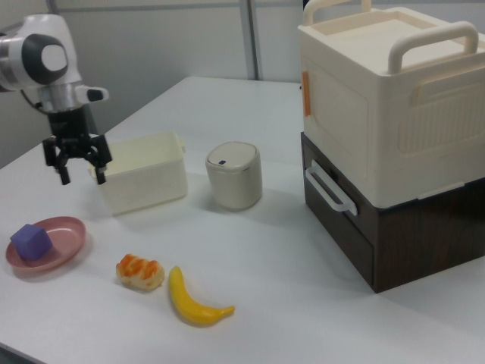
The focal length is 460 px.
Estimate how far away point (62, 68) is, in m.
0.859
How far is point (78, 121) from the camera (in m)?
0.941
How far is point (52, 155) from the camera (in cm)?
100.3
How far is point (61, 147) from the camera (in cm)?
96.9
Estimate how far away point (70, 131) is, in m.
0.936
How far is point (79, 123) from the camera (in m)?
0.943
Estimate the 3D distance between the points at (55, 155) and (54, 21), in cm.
28.8
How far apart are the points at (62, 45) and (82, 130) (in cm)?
17.2
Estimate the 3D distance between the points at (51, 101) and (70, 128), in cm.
6.2
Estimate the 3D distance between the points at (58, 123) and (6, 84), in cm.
13.2
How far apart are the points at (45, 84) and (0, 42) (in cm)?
9.8
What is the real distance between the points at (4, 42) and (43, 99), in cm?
13.7
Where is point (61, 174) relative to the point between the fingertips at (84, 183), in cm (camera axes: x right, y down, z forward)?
-5.0, -1.8, -0.3
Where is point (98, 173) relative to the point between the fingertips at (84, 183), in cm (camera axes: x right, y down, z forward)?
4.0, -2.1, -3.3
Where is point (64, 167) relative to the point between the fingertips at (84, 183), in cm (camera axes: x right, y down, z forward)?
-4.6, -3.5, 0.4
